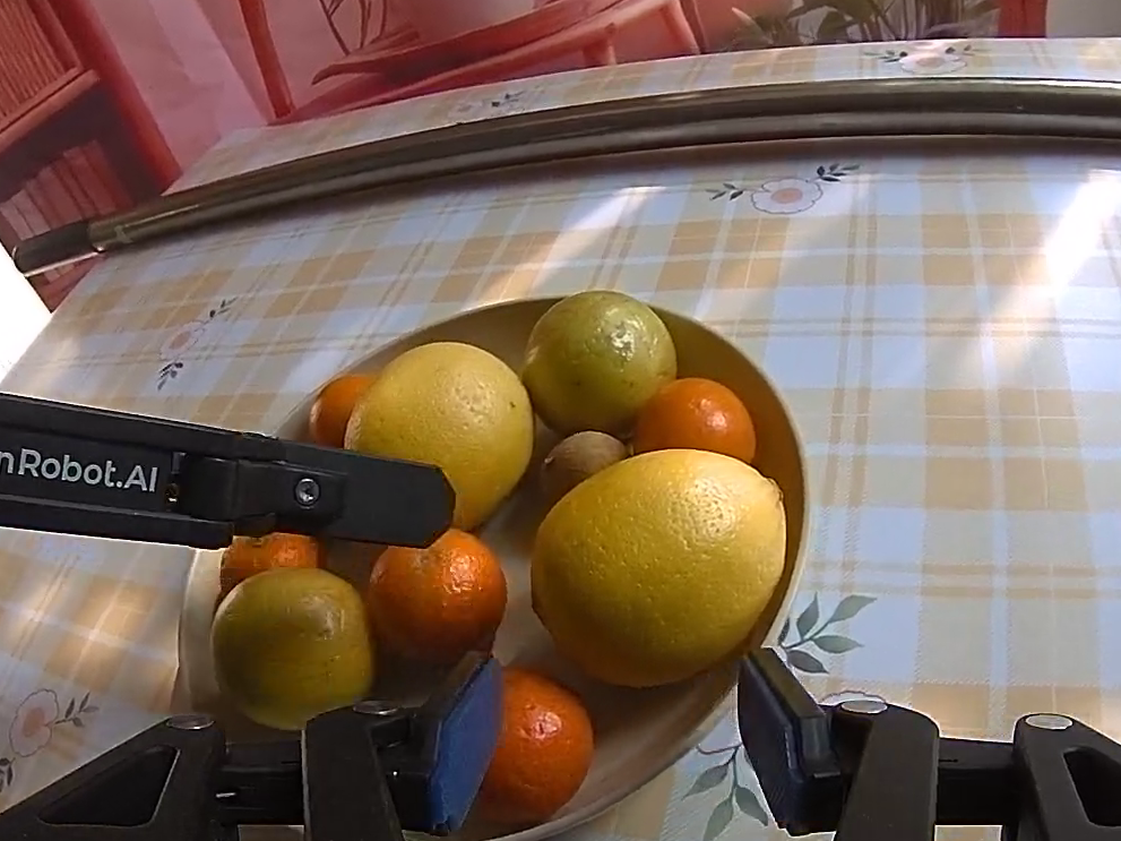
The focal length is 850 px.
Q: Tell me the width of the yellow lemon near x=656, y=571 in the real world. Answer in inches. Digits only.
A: 2.3
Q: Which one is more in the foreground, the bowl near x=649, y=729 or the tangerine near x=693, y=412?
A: bowl
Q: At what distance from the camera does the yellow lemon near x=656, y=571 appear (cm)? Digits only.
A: 18.2
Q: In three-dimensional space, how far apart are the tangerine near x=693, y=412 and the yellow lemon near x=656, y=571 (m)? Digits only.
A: 0.064
